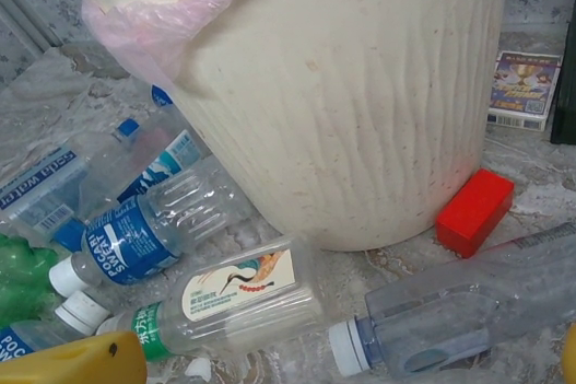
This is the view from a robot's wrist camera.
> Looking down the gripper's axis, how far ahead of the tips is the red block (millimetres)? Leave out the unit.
199
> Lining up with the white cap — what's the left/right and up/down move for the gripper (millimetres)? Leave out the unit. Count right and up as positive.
-1, -122
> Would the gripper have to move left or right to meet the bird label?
left
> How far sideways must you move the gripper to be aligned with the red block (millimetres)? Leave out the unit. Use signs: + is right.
91
